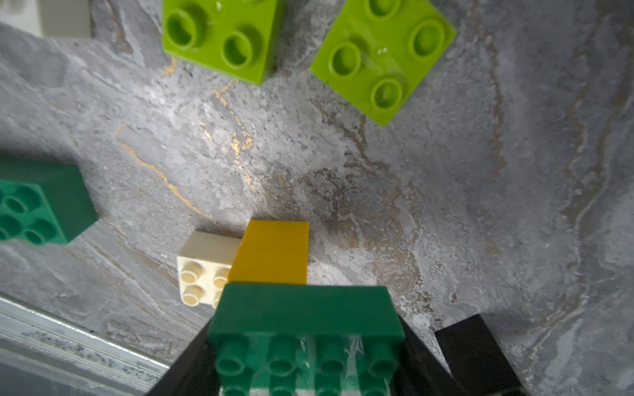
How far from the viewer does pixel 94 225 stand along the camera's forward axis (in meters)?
0.124

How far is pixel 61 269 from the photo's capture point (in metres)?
0.140

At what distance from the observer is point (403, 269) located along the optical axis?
5.56 inches

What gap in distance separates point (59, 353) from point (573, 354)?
40.0 centimetres

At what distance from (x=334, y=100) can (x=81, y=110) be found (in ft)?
0.357

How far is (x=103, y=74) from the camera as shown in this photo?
0.089 m

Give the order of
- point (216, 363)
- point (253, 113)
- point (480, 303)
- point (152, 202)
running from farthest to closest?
point (480, 303), point (152, 202), point (253, 113), point (216, 363)

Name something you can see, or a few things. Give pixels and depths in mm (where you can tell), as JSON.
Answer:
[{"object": "long dark green brick", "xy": [306, 312]}, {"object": "white brick", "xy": [204, 269], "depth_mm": 114}, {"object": "yellow brick", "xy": [273, 253], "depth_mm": 102}]

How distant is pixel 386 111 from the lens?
7.8 cm

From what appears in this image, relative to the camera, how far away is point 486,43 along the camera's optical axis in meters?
0.087

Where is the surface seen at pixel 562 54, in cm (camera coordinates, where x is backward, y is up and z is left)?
(-8.9, 4.9, -9.1)

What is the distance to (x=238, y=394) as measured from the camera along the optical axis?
7.7cm

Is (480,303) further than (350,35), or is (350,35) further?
(480,303)

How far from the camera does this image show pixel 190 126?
0.100 m

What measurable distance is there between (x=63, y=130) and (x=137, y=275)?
8.6 centimetres

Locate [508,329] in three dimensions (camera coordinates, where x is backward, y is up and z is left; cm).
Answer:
(-16.9, -8.5, -13.4)

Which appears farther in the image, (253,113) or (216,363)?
(253,113)

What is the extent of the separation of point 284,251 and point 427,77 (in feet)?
0.291
